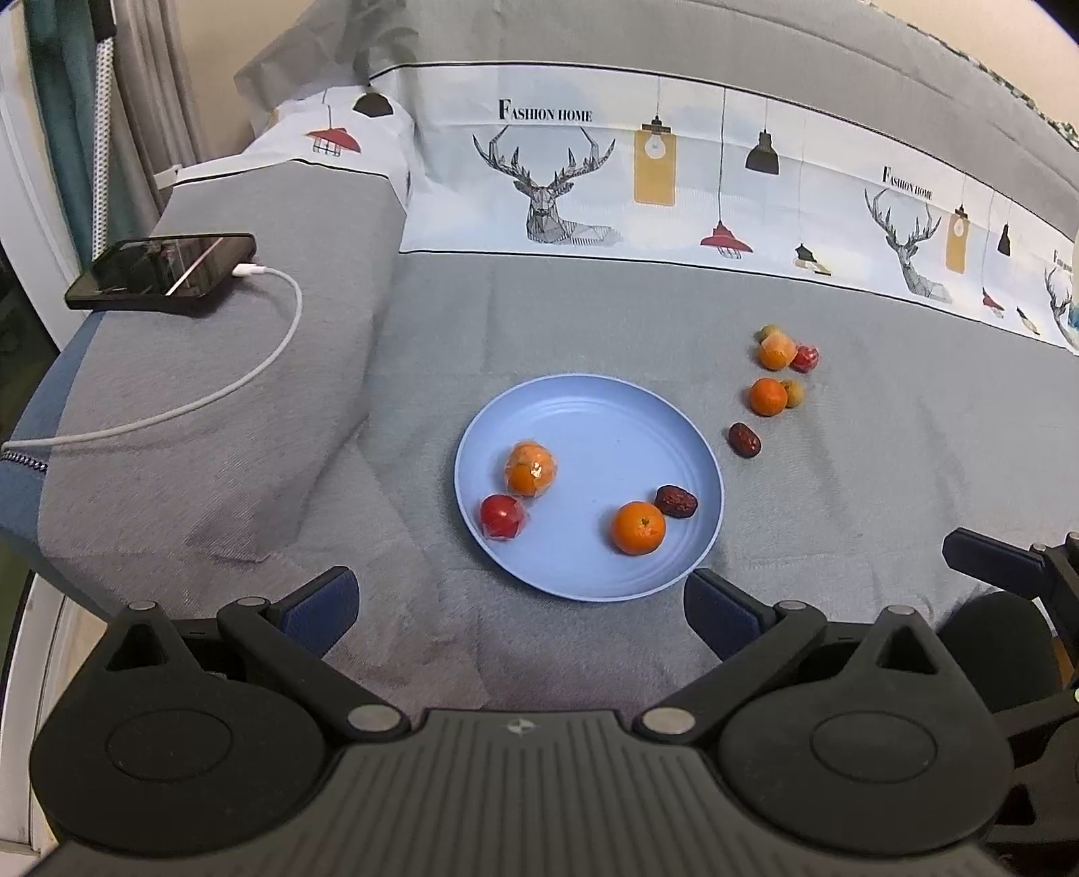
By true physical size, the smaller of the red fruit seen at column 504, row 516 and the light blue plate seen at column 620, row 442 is the red fruit.
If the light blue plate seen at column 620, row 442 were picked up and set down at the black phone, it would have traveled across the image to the left.
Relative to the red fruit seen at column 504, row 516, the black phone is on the left in the image.
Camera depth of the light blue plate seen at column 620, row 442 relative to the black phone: farther.
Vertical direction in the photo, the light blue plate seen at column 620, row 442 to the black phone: up.
